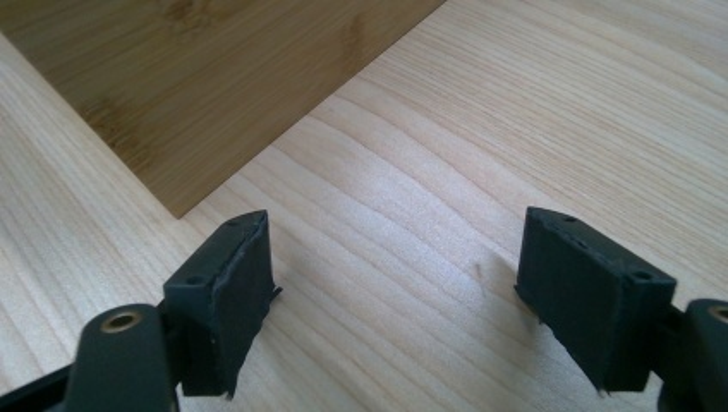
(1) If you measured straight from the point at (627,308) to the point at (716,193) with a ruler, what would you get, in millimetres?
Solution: Around 92 millimetres
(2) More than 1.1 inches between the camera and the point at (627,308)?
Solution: Yes
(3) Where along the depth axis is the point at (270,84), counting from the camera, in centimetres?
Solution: Around 11.3 centimetres
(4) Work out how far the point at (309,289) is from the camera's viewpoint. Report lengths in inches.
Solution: Around 4.1 inches
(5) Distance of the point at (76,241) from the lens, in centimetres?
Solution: Around 11.1 centimetres
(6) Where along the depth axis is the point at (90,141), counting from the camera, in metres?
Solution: Around 0.130 metres
